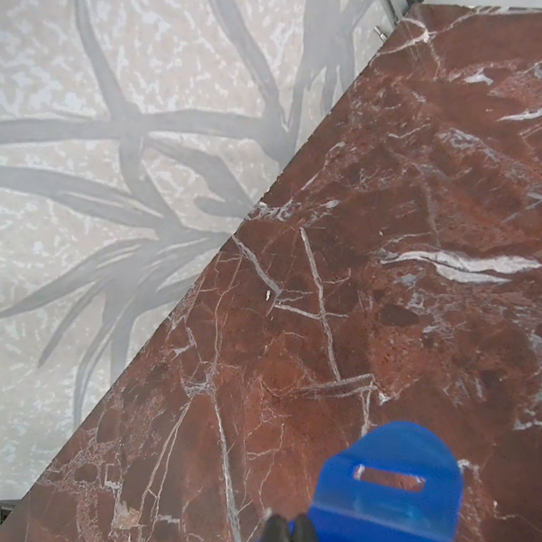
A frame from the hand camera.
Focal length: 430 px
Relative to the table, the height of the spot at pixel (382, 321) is 0 centimeters.
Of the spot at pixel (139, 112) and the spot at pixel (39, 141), the spot at pixel (139, 112) is lower.
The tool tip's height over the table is 15 centimeters.
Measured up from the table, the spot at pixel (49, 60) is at 19 centimeters.
